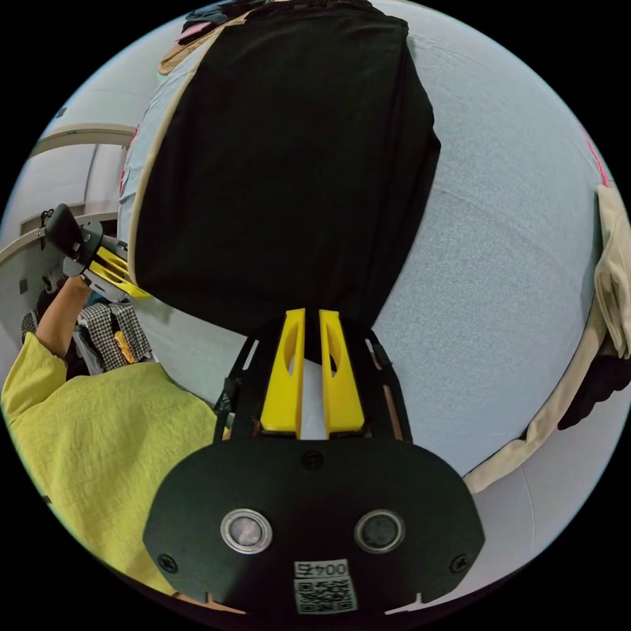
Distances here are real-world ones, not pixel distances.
Prompt: I'd like to know the distance between pixel (191, 200) and pixel (430, 377). No need to be exact.
Response: Around 36 cm.

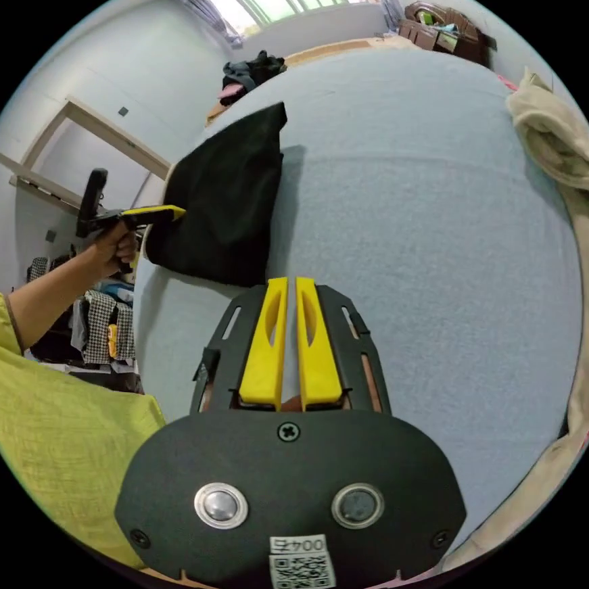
Prompt: I'd like to know the distance between pixel (345, 344) and pixel (261, 358). No need to be exact.
Response: Around 4 cm.

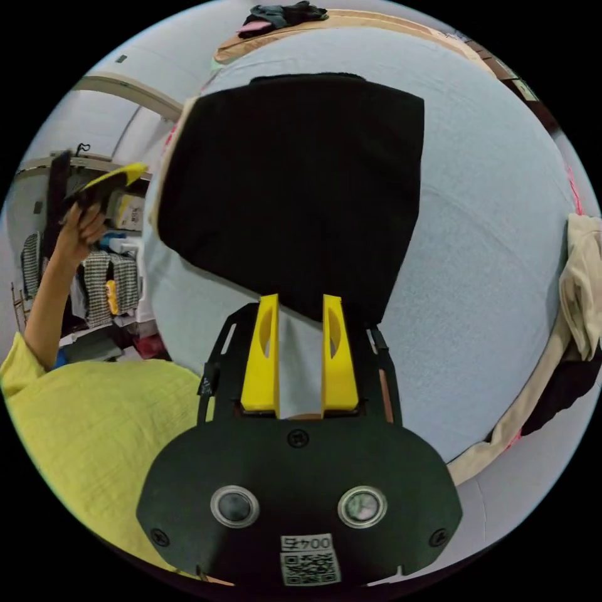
Prompt: I'd like to know the distance between pixel (175, 315) and pixel (370, 254). No need to be exact.
Response: Around 36 cm.

